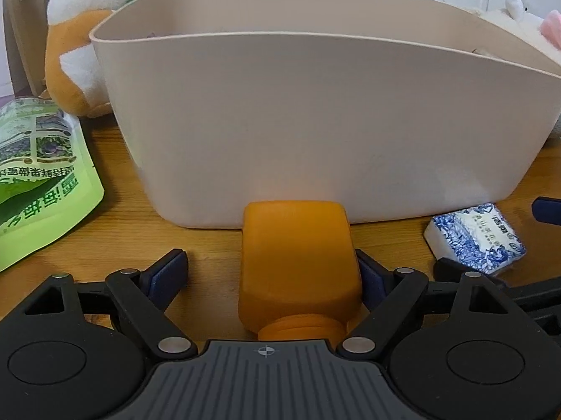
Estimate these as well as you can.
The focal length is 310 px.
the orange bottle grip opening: 1.9 inches
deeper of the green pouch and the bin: The green pouch
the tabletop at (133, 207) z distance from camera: 7.8 inches
